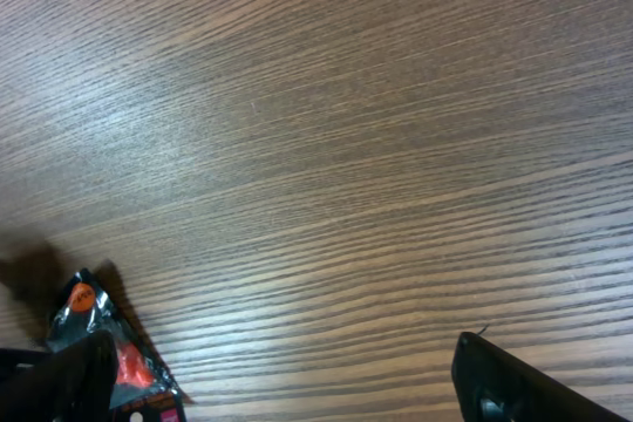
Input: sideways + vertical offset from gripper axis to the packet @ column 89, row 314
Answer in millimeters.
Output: Left by 144 mm, down by 114 mm.
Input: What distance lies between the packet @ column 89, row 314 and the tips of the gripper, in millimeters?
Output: 235 mm.
